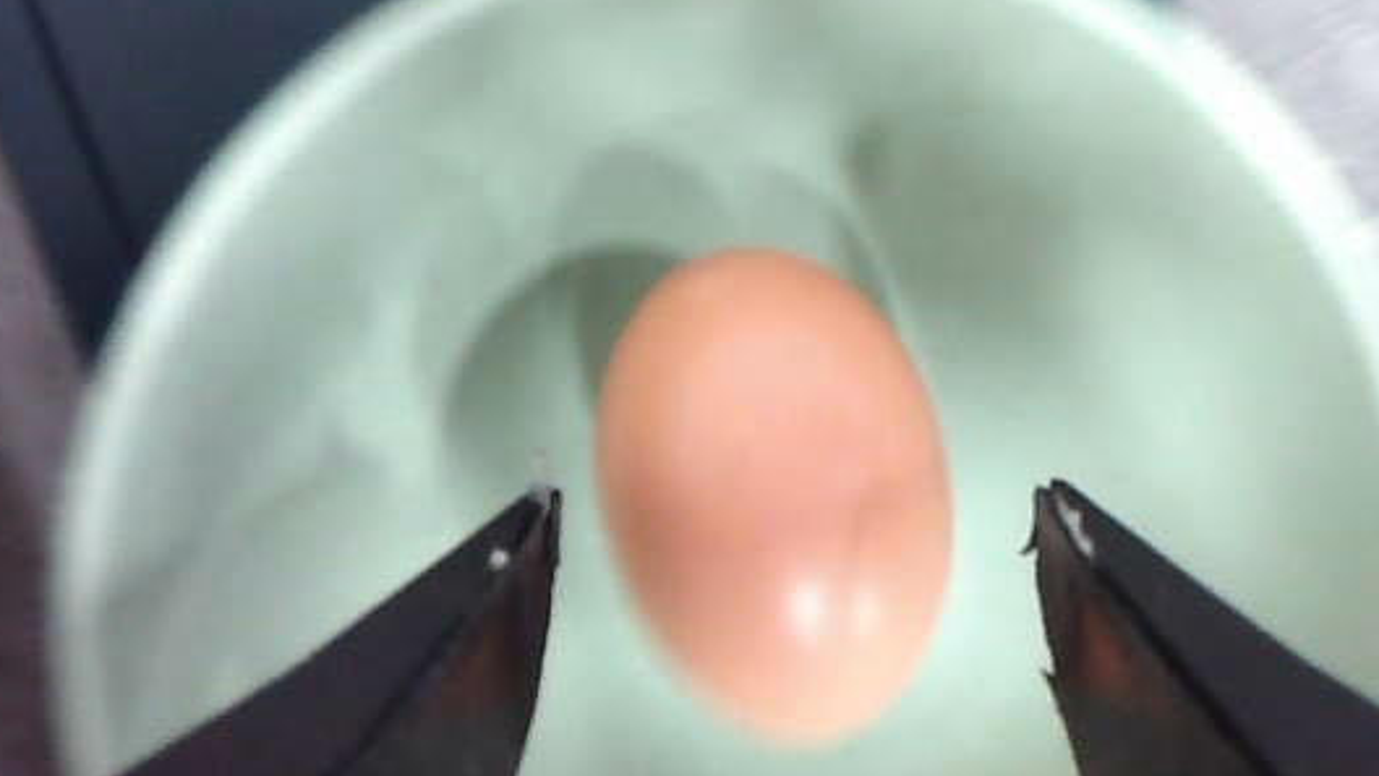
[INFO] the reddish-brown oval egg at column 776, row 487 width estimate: 4.4 cm
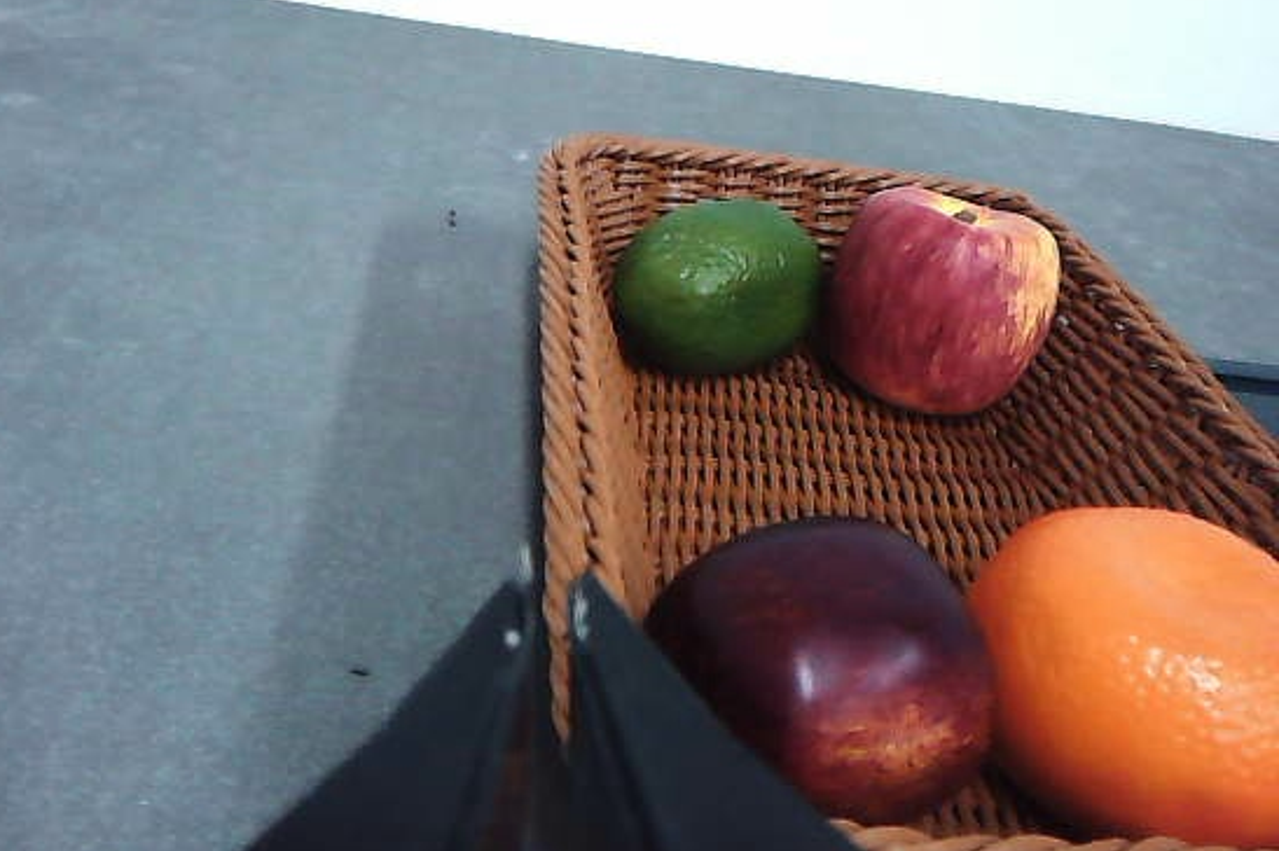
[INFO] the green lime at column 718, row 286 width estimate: 7.0 cm
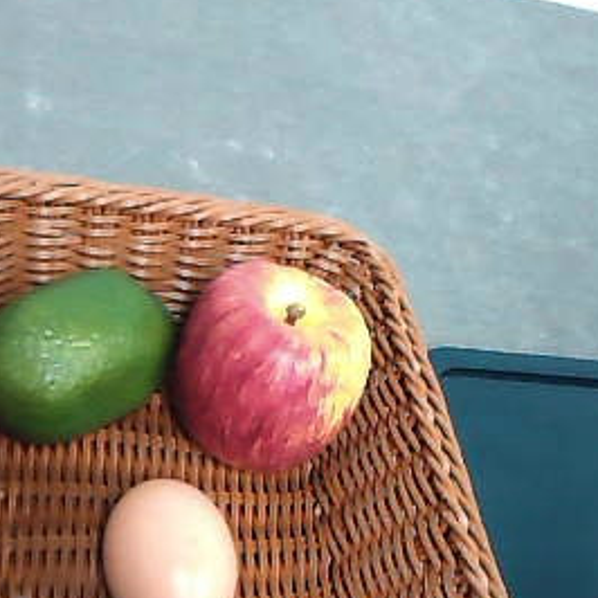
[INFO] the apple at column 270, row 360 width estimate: 6.9 cm
